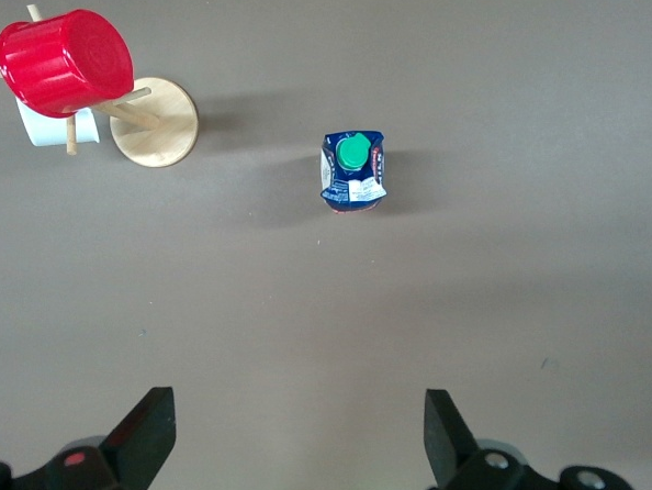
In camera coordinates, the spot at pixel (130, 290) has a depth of 0.649m.
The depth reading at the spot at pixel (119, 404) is 0.673m.
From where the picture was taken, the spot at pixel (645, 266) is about 0.629m away.
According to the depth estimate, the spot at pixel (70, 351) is 0.663m from the camera.
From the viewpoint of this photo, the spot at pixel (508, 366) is 0.653m away.
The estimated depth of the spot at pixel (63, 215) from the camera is 0.636m.
